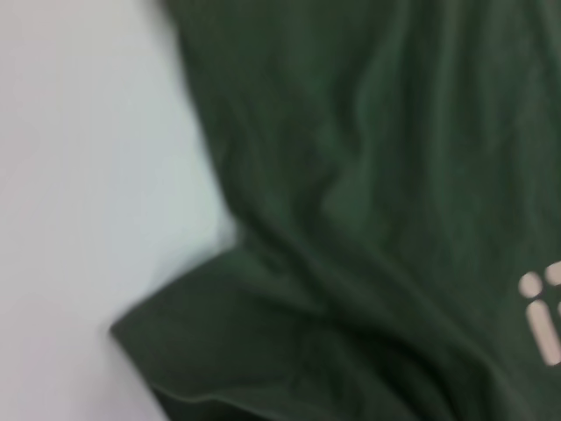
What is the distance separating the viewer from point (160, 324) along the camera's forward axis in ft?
0.84

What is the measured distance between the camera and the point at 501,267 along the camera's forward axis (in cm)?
30.2

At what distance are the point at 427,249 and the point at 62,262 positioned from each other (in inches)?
7.45

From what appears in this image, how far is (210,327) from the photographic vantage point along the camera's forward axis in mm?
258

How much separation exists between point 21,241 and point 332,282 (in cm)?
15.2

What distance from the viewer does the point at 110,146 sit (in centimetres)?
28.7

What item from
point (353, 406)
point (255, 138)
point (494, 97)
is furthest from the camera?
point (494, 97)

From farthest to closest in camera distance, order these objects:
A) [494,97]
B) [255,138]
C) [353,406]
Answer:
[494,97]
[255,138]
[353,406]

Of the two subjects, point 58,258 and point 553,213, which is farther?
point 553,213

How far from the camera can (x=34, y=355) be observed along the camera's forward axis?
0.805ft

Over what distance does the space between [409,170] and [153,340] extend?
171mm

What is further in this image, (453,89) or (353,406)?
(453,89)

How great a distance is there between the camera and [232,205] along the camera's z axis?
0.942 feet

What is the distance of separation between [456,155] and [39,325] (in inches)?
9.81

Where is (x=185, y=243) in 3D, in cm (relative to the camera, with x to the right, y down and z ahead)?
(-4.7, 1.5, 27.7)

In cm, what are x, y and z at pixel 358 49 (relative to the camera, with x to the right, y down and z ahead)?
(5.3, -10.5, 34.1)

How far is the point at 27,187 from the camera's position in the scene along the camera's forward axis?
27.0 cm

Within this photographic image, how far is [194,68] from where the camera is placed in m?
0.31

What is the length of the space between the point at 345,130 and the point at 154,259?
0.432 feet

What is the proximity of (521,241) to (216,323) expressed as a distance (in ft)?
0.61

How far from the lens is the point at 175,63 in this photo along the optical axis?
0.31m

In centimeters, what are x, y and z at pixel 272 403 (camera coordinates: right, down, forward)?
(-0.1, 9.0, 25.5)

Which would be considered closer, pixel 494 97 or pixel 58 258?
pixel 58 258
